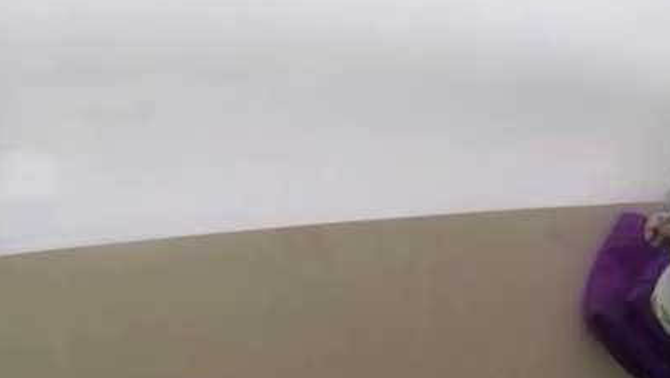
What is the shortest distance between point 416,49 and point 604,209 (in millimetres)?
343

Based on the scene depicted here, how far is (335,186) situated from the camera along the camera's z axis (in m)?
0.713

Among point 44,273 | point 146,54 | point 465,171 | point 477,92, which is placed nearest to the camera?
point 44,273

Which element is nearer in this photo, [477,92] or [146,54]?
[146,54]

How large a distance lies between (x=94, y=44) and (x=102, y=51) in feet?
0.035

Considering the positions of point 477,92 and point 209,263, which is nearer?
point 209,263

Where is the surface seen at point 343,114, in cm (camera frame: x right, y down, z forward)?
(0.9, -8.1, 62.2)

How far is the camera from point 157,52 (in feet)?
1.600

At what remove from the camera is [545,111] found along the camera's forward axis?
72.5cm

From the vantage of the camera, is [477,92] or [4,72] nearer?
[4,72]

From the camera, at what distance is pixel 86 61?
1.523 ft

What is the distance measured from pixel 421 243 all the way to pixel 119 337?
302mm

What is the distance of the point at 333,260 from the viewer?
1.703 feet

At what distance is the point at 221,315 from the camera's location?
1.468ft

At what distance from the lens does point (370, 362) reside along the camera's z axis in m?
0.458

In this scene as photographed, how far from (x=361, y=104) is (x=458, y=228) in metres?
0.168

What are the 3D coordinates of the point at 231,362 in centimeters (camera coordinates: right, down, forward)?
(-8.0, 13.1, 42.3)

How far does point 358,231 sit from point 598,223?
34.1 cm

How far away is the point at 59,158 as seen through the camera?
1.738 ft

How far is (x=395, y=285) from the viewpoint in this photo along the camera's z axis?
1.709ft

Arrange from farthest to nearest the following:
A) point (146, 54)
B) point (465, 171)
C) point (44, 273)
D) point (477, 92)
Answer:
point (465, 171), point (477, 92), point (146, 54), point (44, 273)

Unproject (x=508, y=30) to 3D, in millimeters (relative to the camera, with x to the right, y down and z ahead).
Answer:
(188, -178, 601)

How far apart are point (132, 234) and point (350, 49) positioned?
0.329 metres
